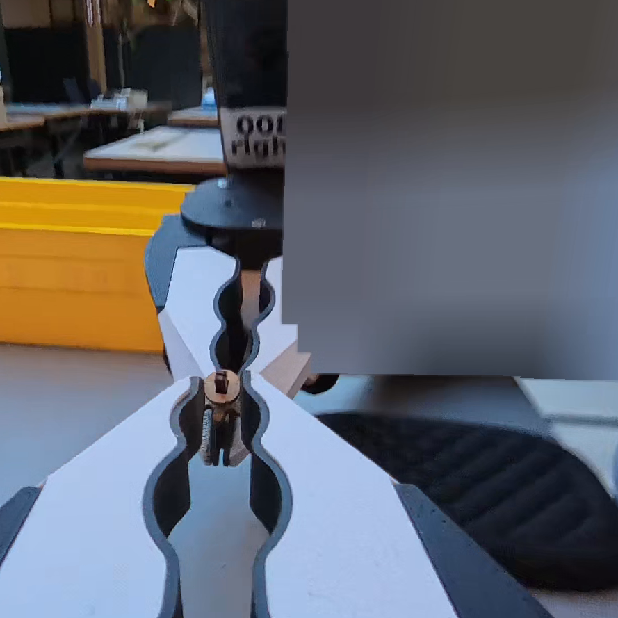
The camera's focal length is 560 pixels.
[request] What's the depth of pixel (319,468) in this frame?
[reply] Pixel (319,468) sits about 9.6 cm away.
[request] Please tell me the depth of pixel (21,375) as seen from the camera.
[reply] Close to 40.4 cm.
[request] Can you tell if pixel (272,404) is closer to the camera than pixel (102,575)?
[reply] Nope
